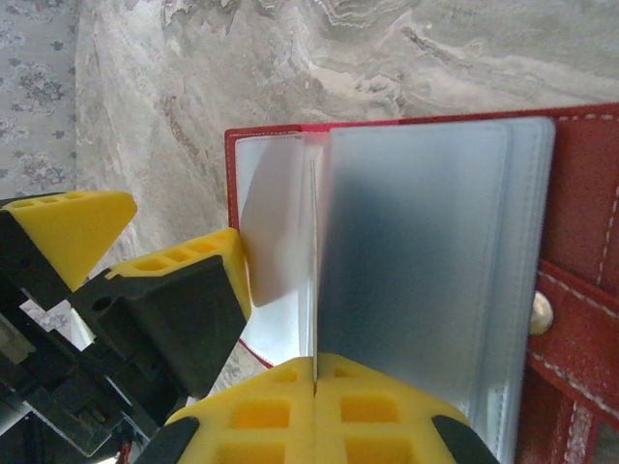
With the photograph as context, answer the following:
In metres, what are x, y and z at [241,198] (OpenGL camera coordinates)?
(-0.031, 0.015, -0.170)

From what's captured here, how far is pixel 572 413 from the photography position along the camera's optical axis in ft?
0.25

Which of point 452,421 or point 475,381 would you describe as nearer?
point 452,421

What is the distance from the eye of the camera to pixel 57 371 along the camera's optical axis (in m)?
0.13

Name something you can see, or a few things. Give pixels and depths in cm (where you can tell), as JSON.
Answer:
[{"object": "marble counter", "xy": [242, 68], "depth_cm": 18.1}, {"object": "red leather card holder", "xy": [580, 193], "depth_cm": 7.2}, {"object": "clear sleeves", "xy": [416, 271]}, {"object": "thin sheet", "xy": [314, 271]}]

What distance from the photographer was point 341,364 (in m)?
0.09

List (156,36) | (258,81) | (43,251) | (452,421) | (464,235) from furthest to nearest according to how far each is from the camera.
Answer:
(156,36) > (43,251) > (258,81) > (464,235) > (452,421)

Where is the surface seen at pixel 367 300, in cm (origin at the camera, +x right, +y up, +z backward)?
(1.6, -1.9, -10.7)

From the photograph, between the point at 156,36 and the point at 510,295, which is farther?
the point at 156,36

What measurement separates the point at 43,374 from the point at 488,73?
0.535 ft

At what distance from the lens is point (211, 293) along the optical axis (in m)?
0.14

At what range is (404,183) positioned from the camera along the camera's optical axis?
94mm

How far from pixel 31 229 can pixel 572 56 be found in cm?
23.2

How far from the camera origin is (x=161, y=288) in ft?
0.40

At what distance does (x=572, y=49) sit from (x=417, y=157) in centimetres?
3.9

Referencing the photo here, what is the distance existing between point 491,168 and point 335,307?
0.06 metres

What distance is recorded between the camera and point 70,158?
1.784 feet

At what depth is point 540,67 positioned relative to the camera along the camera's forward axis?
8.6cm
